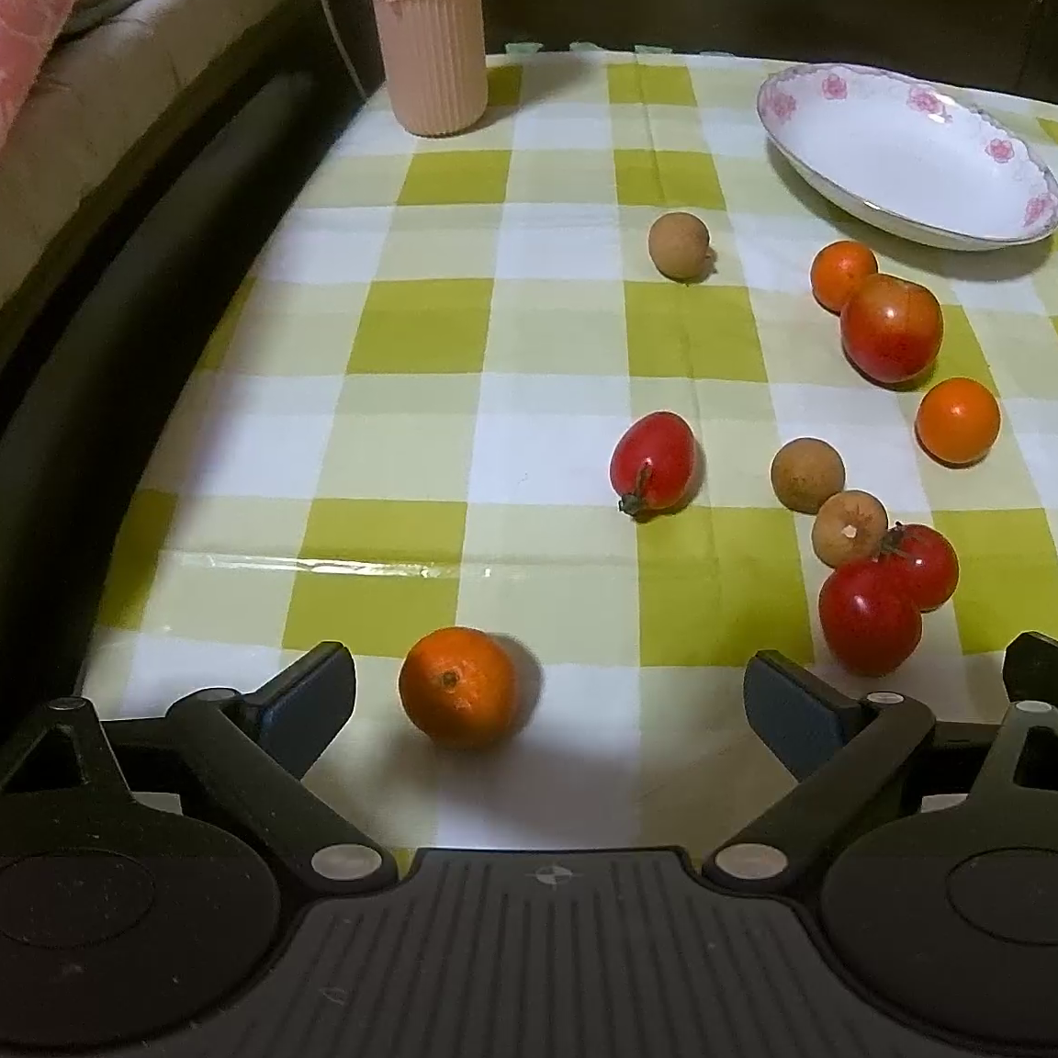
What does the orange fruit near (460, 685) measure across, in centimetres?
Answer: Approx. 3.2 centimetres.
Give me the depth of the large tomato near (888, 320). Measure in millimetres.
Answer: Approx. 232 millimetres.
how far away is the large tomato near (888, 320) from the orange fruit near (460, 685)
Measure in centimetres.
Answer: Approx. 19.9 centimetres.
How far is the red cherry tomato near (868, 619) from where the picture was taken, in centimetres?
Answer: Approx. 18.0 centimetres.
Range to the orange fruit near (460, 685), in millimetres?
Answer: Approx. 173 millimetres.
